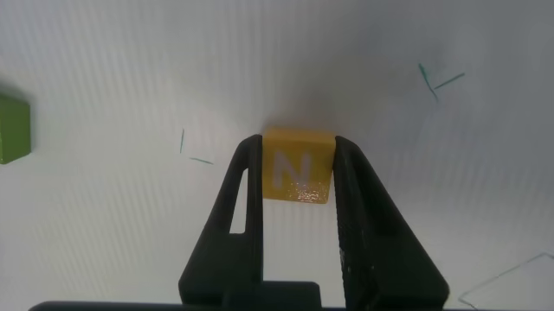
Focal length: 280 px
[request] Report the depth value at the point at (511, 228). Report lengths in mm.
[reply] 139 millimeters
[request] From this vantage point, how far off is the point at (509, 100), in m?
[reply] 0.117 meters
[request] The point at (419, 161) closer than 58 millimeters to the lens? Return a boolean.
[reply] False
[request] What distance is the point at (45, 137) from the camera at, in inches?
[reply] 5.7 inches
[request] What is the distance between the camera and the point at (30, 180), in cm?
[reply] 15.6 centimeters
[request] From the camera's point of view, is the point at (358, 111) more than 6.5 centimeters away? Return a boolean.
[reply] True
